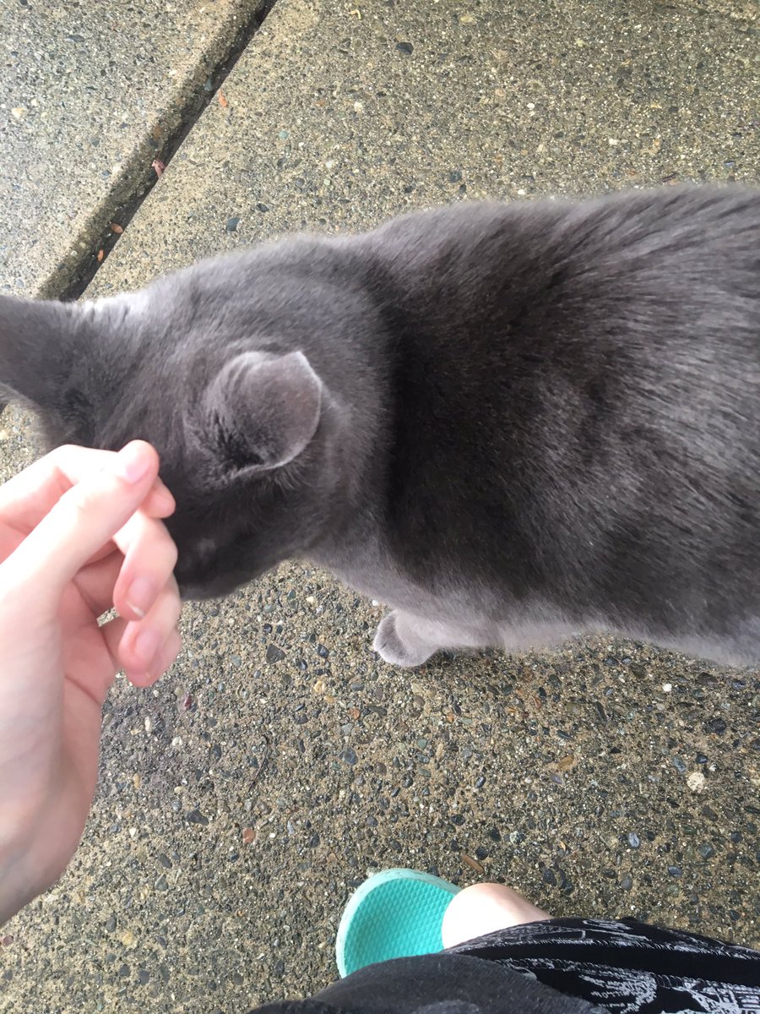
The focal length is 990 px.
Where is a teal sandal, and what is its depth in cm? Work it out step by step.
Position in the image: (392, 918)
Edge pixels: (335, 954), (455, 884)
Size in pixels = √((455 − 335)² + (954 − 884)²) = 139 px
Actual size ≈ 9.0 cm
Distance from the camera = focal length × actual size / size in pixels = 990 × 9.0 / 139 = 64.1 cm
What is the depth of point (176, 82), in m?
0.830
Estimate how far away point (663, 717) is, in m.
0.662
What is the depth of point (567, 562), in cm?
52.3
